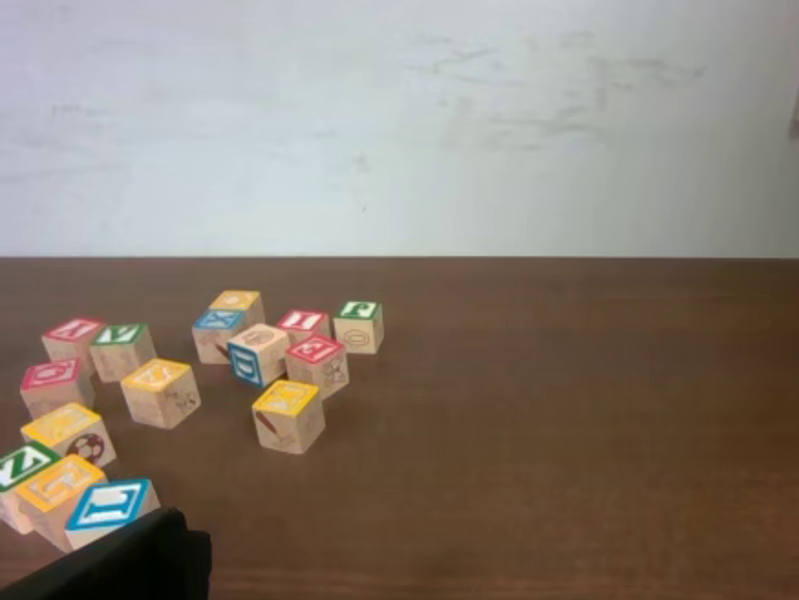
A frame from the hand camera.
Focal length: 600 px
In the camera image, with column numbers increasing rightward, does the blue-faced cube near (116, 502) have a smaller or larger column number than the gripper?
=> smaller
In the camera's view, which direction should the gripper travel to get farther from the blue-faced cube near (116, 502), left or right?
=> right
